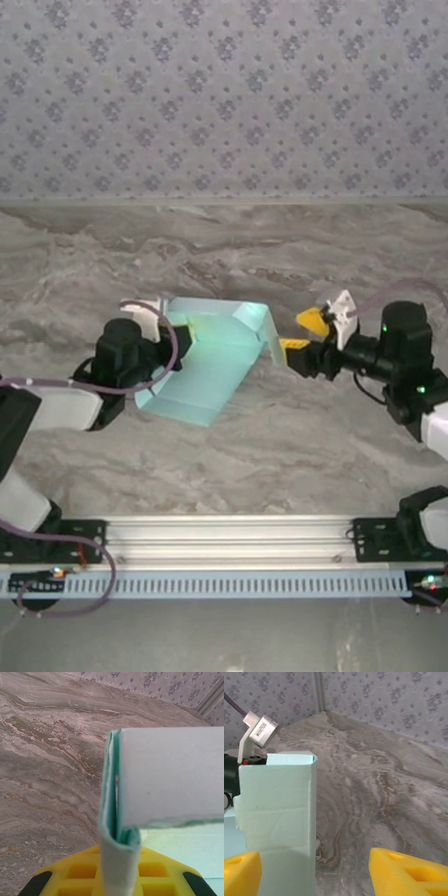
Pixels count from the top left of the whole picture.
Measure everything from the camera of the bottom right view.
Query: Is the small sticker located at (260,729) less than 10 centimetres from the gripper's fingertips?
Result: no
